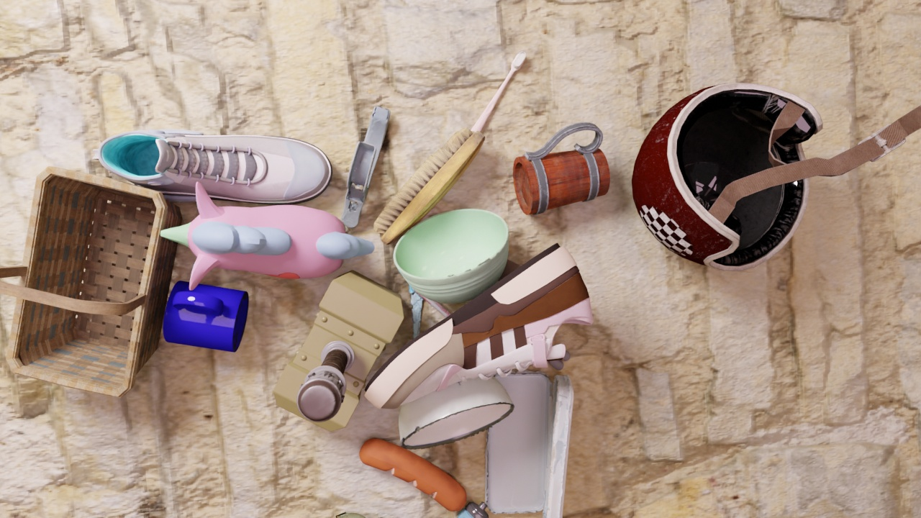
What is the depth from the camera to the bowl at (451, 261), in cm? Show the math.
Edges: (393, 254), (508, 254)
True size parallel to the image plane ≈ 14.8 cm
Apparent size = 508 - 393 = 115 px
Focal length ≈ 660 px
Depth = focal length × true size / apparent size = 660 × 14.8 / 115 = 84.9 cm
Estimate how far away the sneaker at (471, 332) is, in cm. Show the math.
Edges: (372, 404), (576, 266)
True size parallel to the image plane ≈ 29.2 cm
Apparent size = √((576 - 372)² + (404 - 266)²) = 246 px
Depth = focal length × true size / apparent size = 660 × 29.2 / 246 = 78.3 cm
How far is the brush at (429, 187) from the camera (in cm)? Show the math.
Edges: (479, 132), (382, 241)
True size parallel to the image plane ≈ 19.4 cm
Apparent size = √((479 - 382)² + (241 - 132)²) = 146 px
Depth = focal length × true size / apparent size = 660 × 19.4 / 146 = 87.7 cm
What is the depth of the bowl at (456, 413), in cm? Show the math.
Edges: (399, 435), (507, 393)
True size parallel to the image plane ≈ 15.2 cm
Apparent size = √((507 - 399)² + (435 - 393)²) = 116 px
Depth = focal length × true size / apparent size = 660 × 15.2 / 116 = 86.5 cm
